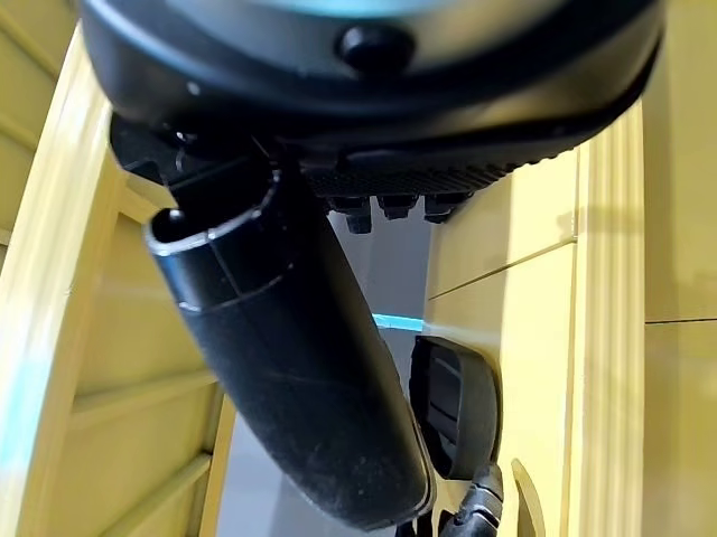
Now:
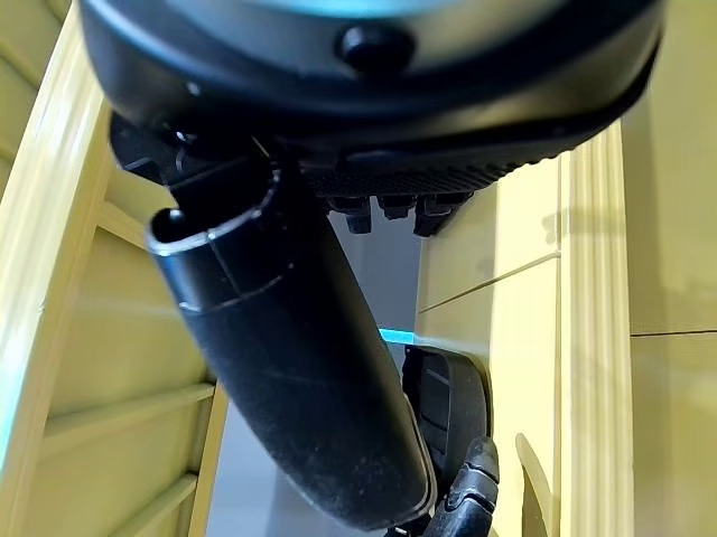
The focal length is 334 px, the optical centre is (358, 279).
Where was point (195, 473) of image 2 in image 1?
[209, 453]
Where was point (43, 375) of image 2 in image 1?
[70, 356]
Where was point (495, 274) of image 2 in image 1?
[509, 262]
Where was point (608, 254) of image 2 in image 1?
[626, 241]
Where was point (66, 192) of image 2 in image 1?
[89, 180]
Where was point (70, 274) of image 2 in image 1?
[94, 259]
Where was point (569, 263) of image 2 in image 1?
[585, 249]
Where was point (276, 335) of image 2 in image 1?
on the gripper
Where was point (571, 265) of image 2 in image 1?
[588, 252]
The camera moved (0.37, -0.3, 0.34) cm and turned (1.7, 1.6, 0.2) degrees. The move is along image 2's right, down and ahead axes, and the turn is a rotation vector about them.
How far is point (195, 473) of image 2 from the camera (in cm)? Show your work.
Same point in image 1: (209, 453)
Lens distortion: small
Without the rotation = (209, 453) rotated by (-1.7, -1.6, -0.2) degrees = (196, 469)
Parallax in y = 469 − 473 = -4 px, too small to triangulate
Depth by eye ≈ 49.7 cm
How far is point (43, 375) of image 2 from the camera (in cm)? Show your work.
Same point in image 1: (70, 356)
Lens distortion: small
Without the rotation = (70, 356) rotated by (-1.7, -1.6, -0.2) degrees = (51, 370)
Parallax in x = 51 − 43 = 8 px, too small to triangulate
Depth by eye ≈ 22.0 cm
